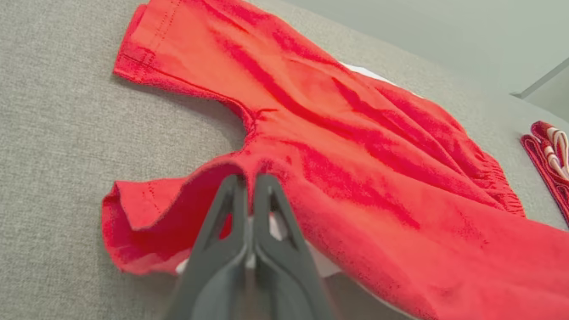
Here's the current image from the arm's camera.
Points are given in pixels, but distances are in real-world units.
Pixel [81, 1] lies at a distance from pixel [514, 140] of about 45.5 cm.
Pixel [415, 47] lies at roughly 84.0 cm from the camera.
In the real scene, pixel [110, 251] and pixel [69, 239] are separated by 2.2 cm, point to point.
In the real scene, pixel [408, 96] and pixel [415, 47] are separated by 54.5 cm, point to point.
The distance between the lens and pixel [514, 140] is 48.5 cm.
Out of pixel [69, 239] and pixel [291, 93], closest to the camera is pixel [69, 239].
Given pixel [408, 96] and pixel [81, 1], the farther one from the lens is pixel [408, 96].
